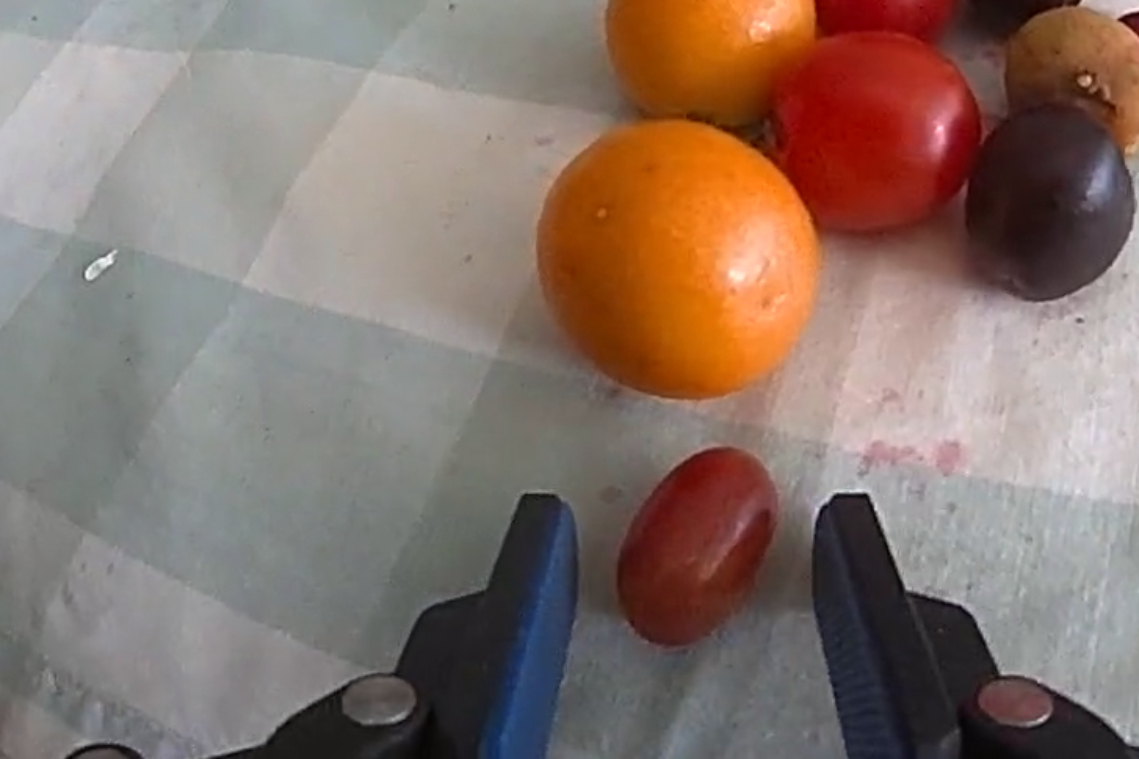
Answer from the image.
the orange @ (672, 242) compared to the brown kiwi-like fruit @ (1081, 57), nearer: the orange
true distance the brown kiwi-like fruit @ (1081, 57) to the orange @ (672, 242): 3 inches
